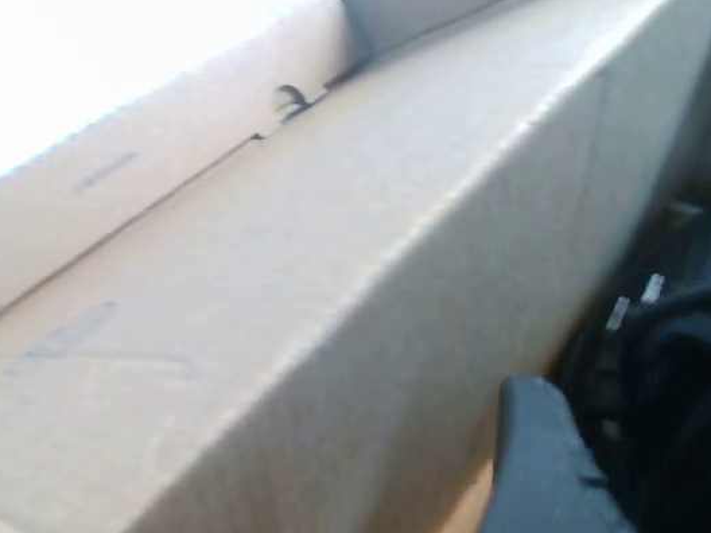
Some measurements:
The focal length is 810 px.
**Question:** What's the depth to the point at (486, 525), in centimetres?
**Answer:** ~7.8 cm.

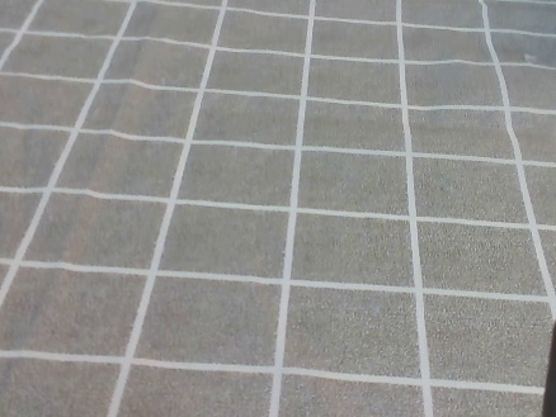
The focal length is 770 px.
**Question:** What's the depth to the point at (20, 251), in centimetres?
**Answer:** ~28.9 cm.

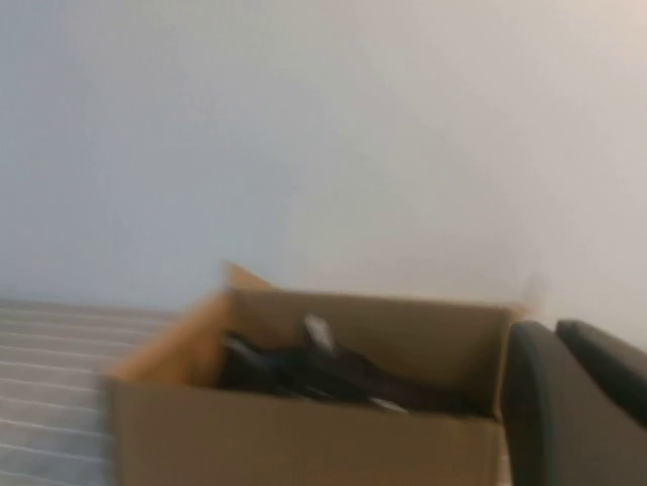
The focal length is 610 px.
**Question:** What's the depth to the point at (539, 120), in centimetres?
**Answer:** ~68.5 cm.

